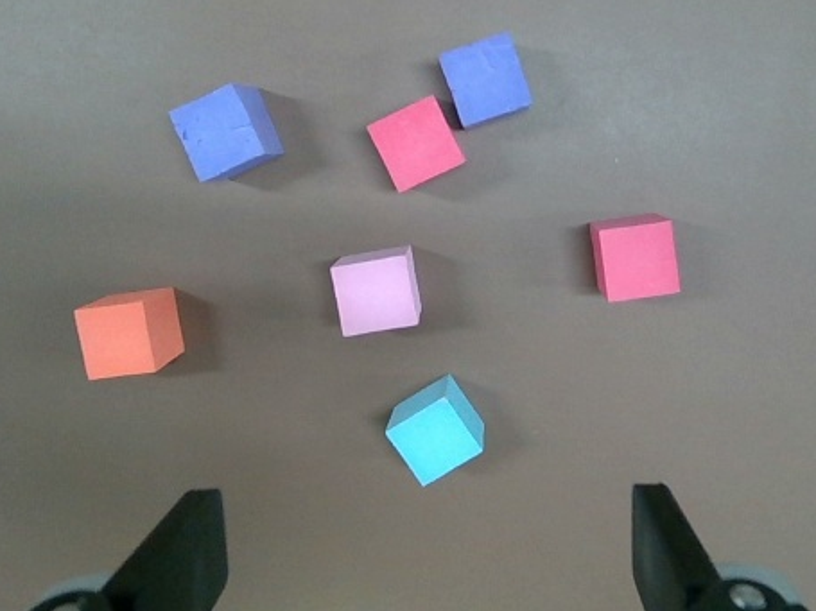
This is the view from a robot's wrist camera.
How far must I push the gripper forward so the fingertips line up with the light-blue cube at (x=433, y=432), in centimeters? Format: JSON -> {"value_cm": 41.0}
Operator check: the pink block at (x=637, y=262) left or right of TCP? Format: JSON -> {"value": "right"}
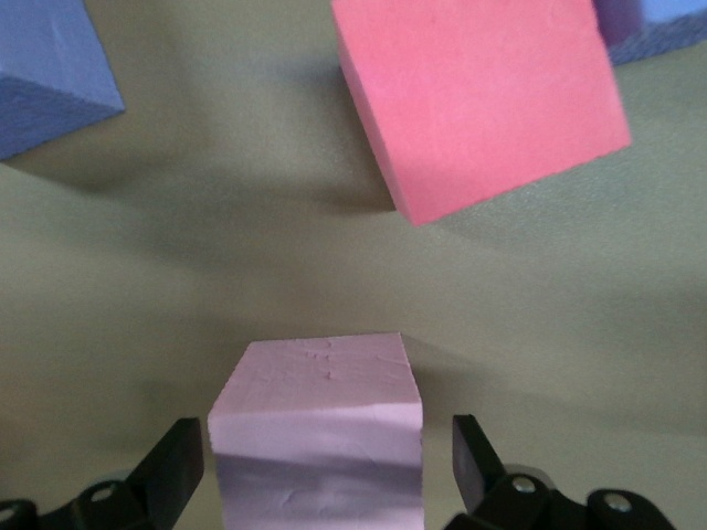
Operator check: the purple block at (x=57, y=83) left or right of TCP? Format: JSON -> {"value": "left"}
